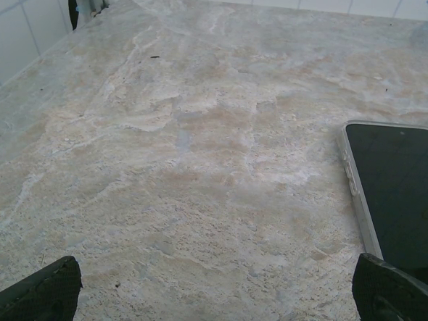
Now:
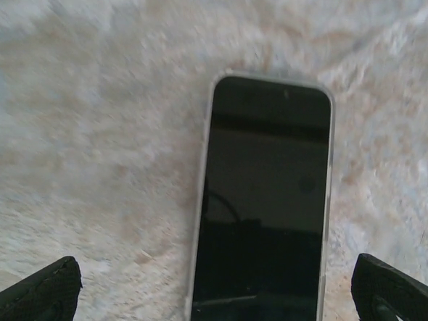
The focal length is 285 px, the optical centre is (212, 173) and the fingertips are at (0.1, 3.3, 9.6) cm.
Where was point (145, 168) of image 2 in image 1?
[301, 185]
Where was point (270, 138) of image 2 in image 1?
[403, 156]
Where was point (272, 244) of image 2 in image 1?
out of view
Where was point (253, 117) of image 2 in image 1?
[383, 145]
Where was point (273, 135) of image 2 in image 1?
[405, 155]
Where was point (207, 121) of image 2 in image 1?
[348, 147]
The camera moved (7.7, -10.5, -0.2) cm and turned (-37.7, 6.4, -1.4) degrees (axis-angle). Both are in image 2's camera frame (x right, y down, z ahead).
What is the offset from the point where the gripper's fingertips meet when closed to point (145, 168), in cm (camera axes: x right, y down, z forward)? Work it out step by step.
Match in image 1: (301, 185)
Lens distortion: small
Corrected for the turn = (301, 185) rotated by (37.7, -6.4, 1.4) degrees = (283, -23)
Shift in y = -23 - 168 = -191 px
Pixels from centre = -23 - 173 = -196 px
Depth = (focal length × move down - pixels from centre × move ahead) / shift = (285 × (-10.5) - (-196) × (-0.2)) / (-191) = (-2992.5 - 39.2) / (-191) = -3031.7 / (-191) = 15.9 cm
Right of the camera = (x - centre x) × depth / focal length = (145 - 212) × 15.9 / 285 = -3.7 cm
Down from the camera = (y - centre y) × depth / focal length = (168 - 173) × 15.9 / 285 = -0.3 cm
From the fingertips = (right, down, depth) - fingertips = (-3.7, -0.3, 15.9) - (0.1, 3.3, 9.6) = (-3.8, -3.6, 6.3) cm
Between the fingers? no
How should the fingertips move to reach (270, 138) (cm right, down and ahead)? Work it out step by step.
Match in image 1: (403, 156)
Lens distortion: small
Corrected for the turn = (403, 156) rotated by (37.7, -6.4, 1.4) degrees = (410, -58)
Shift in y = -58 - 138 = -196 px
Pixels from centre = -58 - 173 = -231 px
Depth = (focal length × move down - pixels from centre × move ahead) / shift = (285 × (-10.5) - (-231) × (-0.2)) / (-196) = (-2992.5 - 46.2) / (-196) = -3038.7 / (-196) = 15.5 cm
Right of the camera = (x - centre x) × depth / focal length = (270 - 212) × 15.5 / 285 = 3.2 cm
Down from the camera = (y - centre y) × depth / focal length = (138 - 173) × 15.5 / 285 = -1.9 cm
From the fingertips = (right, down, depth) - fingertips = (3.2, -1.9, 15.5) - (0.1, 3.3, 9.6) = (3.1, -5.2, 5.9) cm
Between the fingers? no
